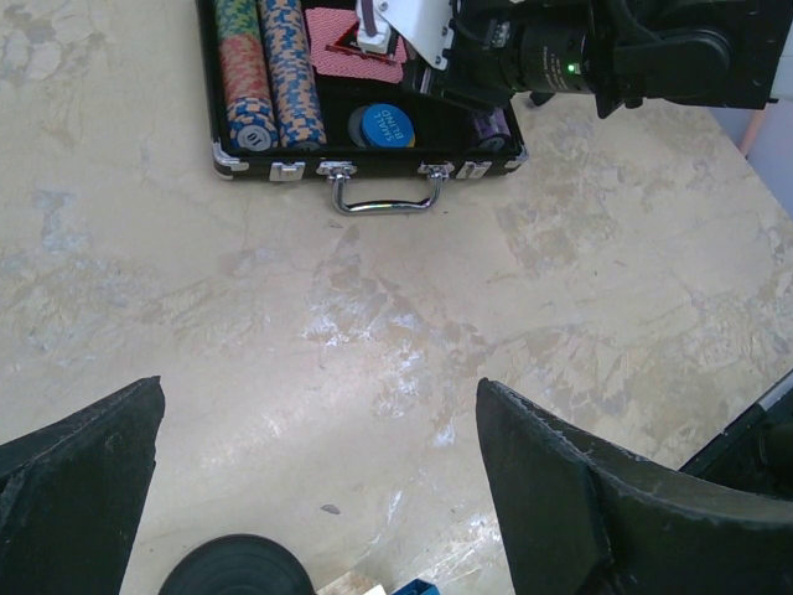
1. Compute the lateral displacement of the blue round button from the center of the fingertips.
1.9 inches right
2. how far left or right do the fingers have to go to be in line with the handle
1.4 inches right
3. How close are the fingertips to the case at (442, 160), distance-wise?
~15.0 inches
4. Tell me how much farther the gripper must advance to line up with the handle.
~12.0 inches
